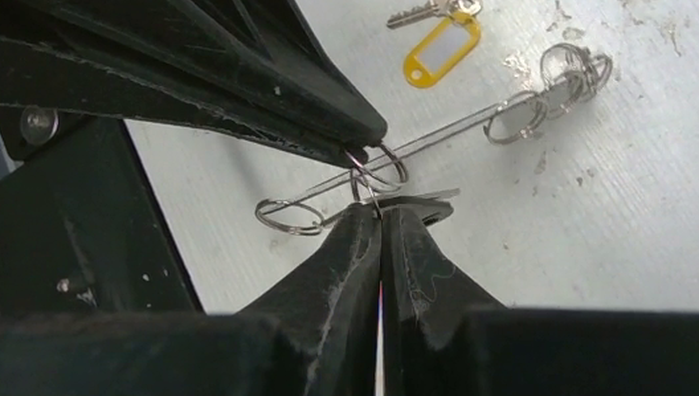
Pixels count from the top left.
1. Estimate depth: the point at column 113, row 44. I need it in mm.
About 129 millimeters
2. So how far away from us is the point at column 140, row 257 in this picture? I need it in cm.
About 36.6 centimeters
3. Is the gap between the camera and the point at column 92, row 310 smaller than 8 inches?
No
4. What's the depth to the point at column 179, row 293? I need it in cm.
About 35.7 centimeters
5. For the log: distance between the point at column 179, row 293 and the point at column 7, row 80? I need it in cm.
About 24.7 centimeters
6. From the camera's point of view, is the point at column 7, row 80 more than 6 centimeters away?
Yes
